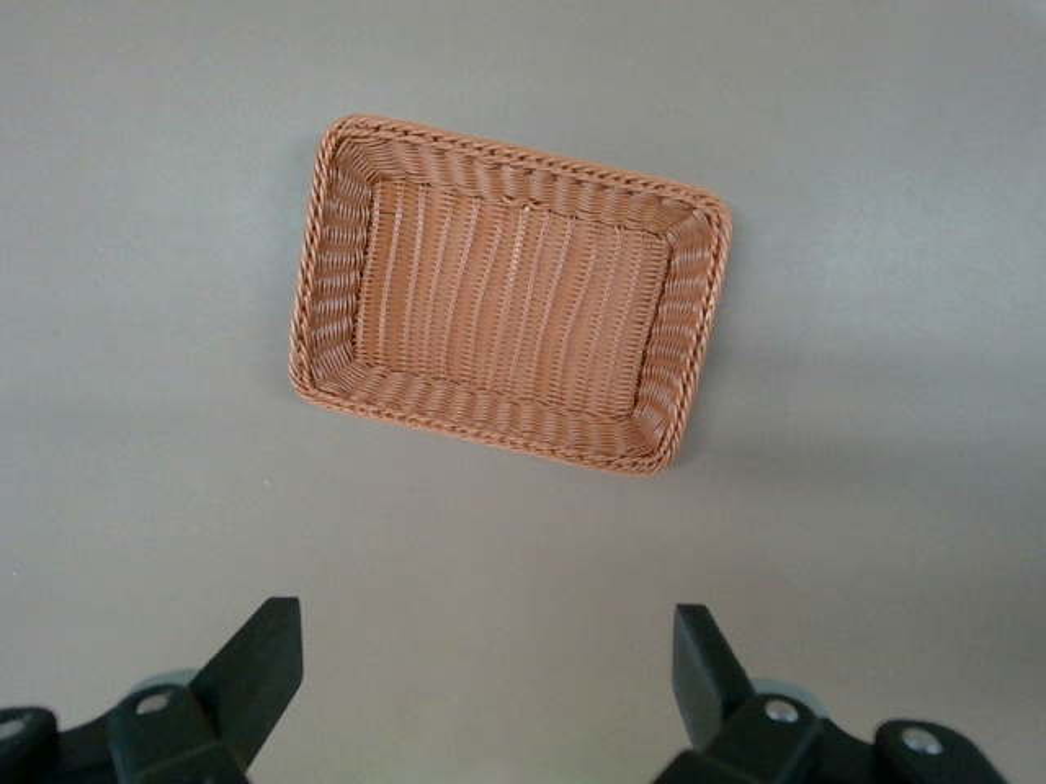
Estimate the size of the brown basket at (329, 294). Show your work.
True span: about 34.7 cm
Edges: (303, 251), (708, 341)
Span in pixels = sqrt((708 - 303)^2 + (341 - 251)^2) = 415 px
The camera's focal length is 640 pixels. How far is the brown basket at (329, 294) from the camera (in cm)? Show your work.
Depth = focal length * true span / span in pixels = 640 * 34.7 / 415 = 53.5 cm
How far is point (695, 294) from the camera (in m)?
0.536
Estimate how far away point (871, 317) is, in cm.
58.0
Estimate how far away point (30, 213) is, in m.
0.590
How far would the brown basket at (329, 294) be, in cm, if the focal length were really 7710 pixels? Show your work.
Depth = focal length * true span / span in pixels = 7710 * 34.7 / 415 = 644.7 cm
